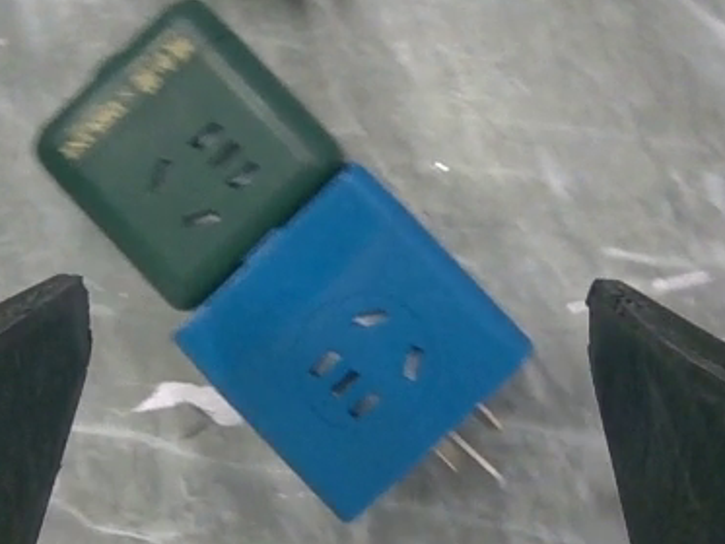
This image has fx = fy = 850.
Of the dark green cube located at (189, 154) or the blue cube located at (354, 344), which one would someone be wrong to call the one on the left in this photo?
The blue cube

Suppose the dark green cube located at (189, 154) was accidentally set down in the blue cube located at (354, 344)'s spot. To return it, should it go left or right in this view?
Left

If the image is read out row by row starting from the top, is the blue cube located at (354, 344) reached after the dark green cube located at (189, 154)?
Yes

